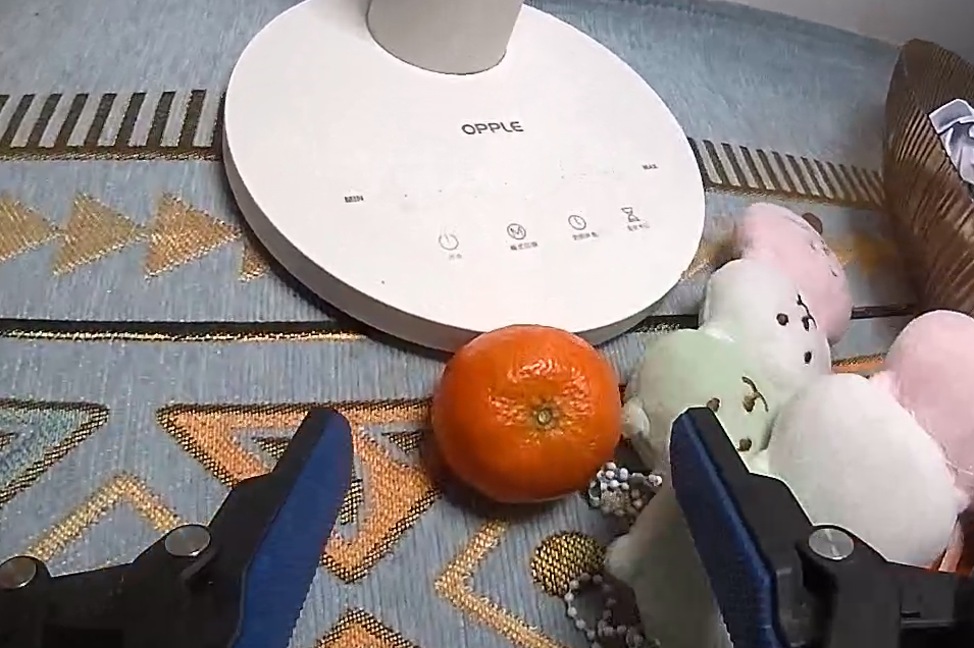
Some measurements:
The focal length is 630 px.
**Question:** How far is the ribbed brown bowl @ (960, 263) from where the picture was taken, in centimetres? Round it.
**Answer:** 18

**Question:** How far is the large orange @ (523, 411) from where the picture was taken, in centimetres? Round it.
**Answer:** 12

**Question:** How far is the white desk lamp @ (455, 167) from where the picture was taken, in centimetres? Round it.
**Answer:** 18

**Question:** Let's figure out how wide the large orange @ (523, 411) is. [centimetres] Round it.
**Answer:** 4

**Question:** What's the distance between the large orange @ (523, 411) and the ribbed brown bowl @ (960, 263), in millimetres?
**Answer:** 166

